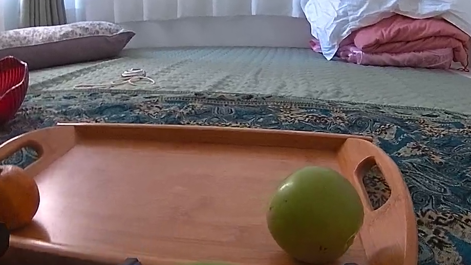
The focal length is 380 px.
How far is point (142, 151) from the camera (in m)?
0.403
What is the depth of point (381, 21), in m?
1.277
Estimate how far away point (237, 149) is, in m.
0.412
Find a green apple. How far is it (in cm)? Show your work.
Position in the image: (315, 215)
Opposite edges: (284, 251), (347, 179)
Size in the image = √((347 − 284)² + (251 − 179)²) = 96 px
Real size ≈ 5.6 cm
Depth = focal length × real size / size in the image = 380 × 5.6 / 96 = 22.2 cm
